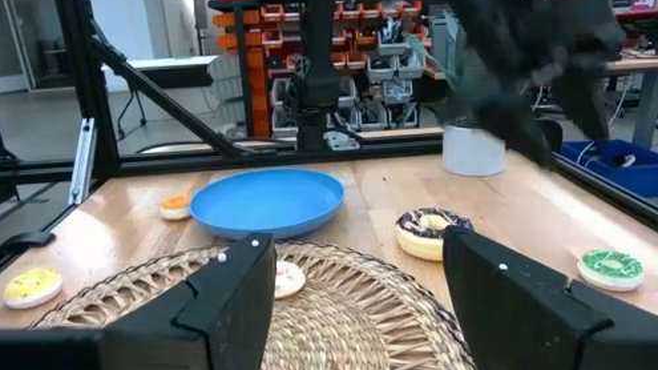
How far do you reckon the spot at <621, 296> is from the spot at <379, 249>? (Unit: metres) 0.22
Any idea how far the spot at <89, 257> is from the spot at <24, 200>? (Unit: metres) 3.16
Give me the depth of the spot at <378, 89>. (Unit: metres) 2.34
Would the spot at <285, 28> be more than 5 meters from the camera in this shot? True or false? false
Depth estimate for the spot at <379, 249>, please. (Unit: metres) 0.47
